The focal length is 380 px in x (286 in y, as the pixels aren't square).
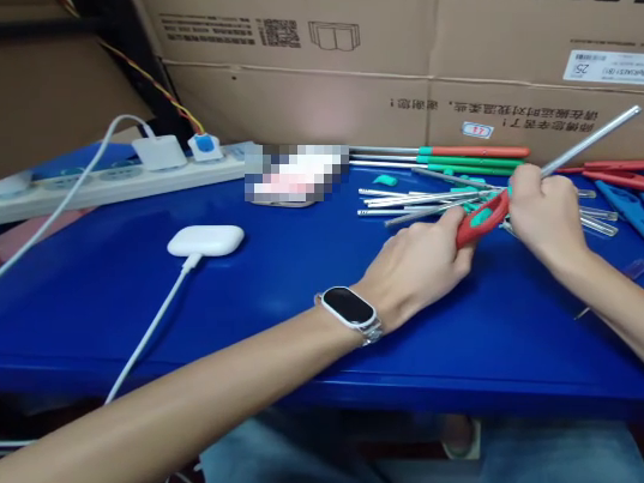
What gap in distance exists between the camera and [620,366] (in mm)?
299

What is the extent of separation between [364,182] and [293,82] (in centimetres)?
20.7

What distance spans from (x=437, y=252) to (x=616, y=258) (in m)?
0.242

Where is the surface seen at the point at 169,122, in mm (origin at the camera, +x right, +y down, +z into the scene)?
(-211, -229, 613)

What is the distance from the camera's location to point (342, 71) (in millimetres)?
467

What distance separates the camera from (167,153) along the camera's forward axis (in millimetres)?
526

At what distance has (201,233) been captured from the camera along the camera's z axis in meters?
0.427

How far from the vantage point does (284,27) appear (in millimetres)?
439

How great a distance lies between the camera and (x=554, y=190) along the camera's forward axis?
273 mm

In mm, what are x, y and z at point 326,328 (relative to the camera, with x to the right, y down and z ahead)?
(7, 74, 292)

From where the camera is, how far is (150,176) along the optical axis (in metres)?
0.531

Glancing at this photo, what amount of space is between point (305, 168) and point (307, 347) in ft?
1.084

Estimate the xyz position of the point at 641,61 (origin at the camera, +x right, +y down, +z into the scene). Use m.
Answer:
(0.364, -0.271, 0.322)

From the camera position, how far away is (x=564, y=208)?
0.266 meters

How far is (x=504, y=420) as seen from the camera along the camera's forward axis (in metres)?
0.411

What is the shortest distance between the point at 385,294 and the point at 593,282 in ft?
0.502
